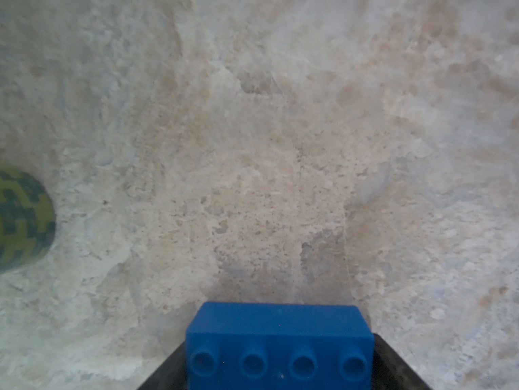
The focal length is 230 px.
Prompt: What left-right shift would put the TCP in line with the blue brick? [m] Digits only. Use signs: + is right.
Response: -0.005

